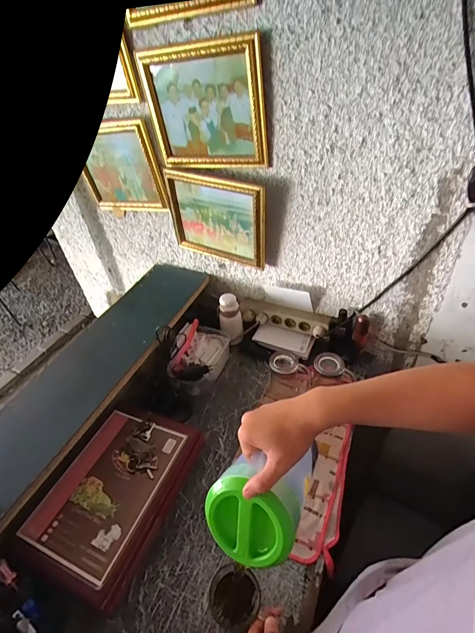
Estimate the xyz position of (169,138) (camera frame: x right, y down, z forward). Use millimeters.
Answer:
(-176, -457, 856)

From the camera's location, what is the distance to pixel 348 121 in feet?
2.22

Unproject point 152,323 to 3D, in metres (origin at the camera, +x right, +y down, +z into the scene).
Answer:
(-0.236, 0.020, 0.918)

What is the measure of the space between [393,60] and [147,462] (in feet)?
3.01

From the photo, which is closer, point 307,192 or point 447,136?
point 447,136

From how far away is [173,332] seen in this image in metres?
0.95

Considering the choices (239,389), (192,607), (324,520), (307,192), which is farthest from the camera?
(239,389)

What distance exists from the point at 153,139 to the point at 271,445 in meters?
0.82

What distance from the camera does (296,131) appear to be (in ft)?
2.38

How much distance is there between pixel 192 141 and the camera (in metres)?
0.84

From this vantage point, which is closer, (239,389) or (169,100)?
(169,100)

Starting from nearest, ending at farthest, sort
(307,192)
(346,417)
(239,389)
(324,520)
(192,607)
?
(346,417) → (192,607) → (324,520) → (307,192) → (239,389)

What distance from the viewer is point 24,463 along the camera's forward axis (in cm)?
62.4

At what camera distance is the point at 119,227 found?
115.7 centimetres

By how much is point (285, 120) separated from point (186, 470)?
79.9 cm

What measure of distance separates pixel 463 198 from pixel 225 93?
21.52 inches

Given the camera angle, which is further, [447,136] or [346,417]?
[447,136]

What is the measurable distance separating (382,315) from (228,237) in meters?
0.47

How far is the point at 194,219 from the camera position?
37.49 inches

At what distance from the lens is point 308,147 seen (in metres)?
0.73

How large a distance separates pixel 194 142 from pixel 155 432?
71.6 cm

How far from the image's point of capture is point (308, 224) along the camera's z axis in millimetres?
841

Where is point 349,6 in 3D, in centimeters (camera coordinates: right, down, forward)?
(20.0, -55.1, 59.0)
